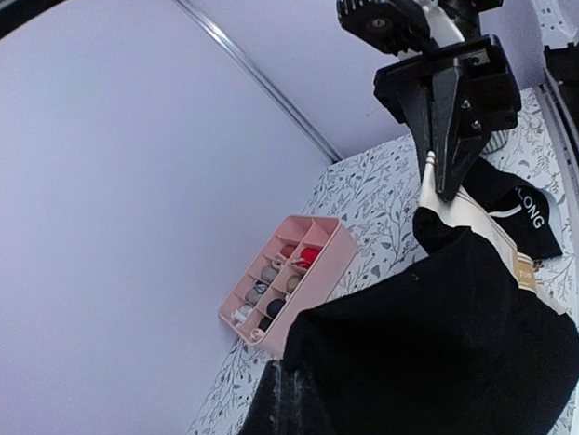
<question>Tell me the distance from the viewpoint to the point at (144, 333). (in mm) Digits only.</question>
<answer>609</answer>
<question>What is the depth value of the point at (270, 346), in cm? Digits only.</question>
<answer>55.4</answer>
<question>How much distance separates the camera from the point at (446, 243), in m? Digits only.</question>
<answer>0.163</answer>
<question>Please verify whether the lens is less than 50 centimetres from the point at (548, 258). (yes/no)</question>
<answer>yes</answer>
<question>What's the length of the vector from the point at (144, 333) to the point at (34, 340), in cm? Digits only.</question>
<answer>24.3</answer>
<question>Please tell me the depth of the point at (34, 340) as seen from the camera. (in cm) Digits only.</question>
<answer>45.2</answer>
